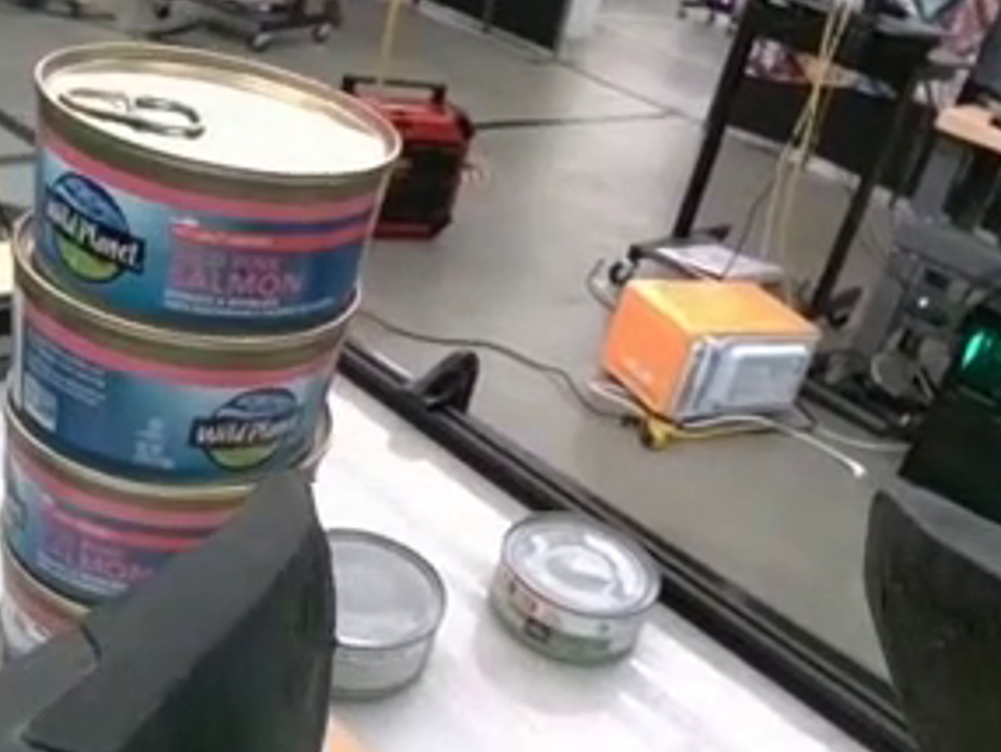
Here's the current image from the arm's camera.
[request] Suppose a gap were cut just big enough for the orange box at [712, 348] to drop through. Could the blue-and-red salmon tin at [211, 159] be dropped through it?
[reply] yes
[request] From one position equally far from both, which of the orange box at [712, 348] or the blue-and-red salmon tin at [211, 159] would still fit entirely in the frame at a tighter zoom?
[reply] the blue-and-red salmon tin
